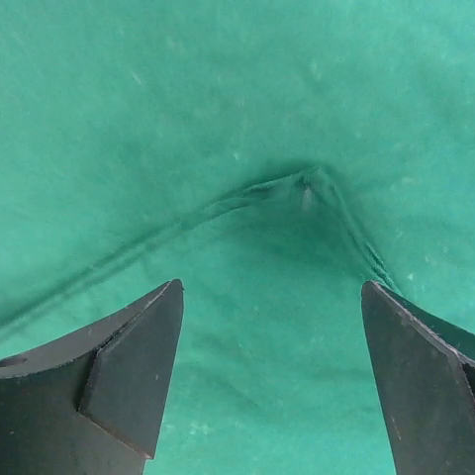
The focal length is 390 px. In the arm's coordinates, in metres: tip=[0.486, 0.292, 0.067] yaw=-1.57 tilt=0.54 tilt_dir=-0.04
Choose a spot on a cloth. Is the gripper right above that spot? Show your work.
Cloth: at (267, 296)
Spot straight below the gripper: (270, 248)
Error right in the picture ≈ -0.001 m
Error up in the picture ≈ -0.027 m
Picture right, in the arm's axes = (cos(yaw), sin(yaw)) = (cos(-1.57), sin(-1.57)) = (0.001, -1.000)
Picture up, in the arm's axes = (-sin(yaw), cos(yaw)) = (1.000, 0.001)
Move = error right × picture right + error up × picture up = -0.001 × (0.001, -1.000) + (-0.027) × (1.000, 0.001) = (-0.027, 0.001) m
New position = tip + move = (0.486, 0.292) + (-0.027, 0.001) = (0.459, 0.293) m
Distance to move = √((-0.027)² + 0.001²) = 0.027 m
Lined up (within 0.02 m)? 0.027 ≥ 0.02, so no
